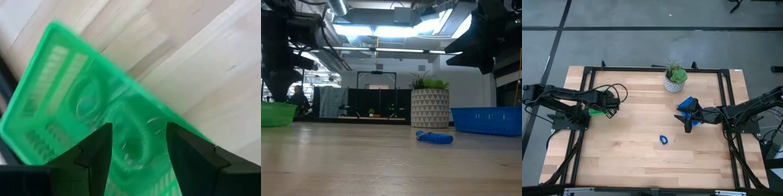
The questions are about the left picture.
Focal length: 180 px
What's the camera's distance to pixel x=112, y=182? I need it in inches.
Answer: 6.7 in
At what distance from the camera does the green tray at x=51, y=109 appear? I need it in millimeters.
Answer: 185 mm
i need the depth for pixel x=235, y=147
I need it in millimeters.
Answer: 148 mm
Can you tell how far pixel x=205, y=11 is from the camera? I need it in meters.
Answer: 0.145 m
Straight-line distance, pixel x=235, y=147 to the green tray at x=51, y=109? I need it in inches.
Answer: 7.0 in
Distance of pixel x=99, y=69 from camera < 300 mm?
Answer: yes
